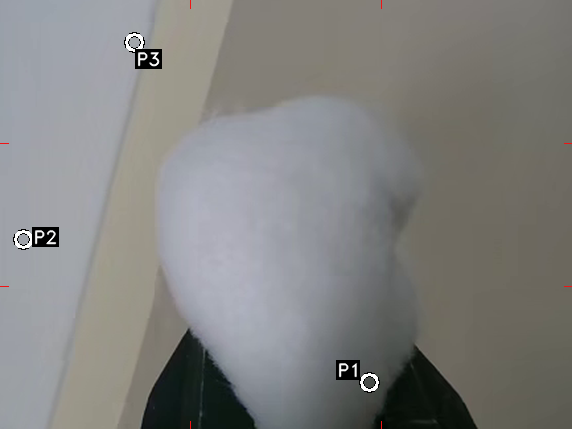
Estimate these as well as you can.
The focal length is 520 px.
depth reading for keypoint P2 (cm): 46
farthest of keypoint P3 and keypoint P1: keypoint P3
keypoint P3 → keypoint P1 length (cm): 44
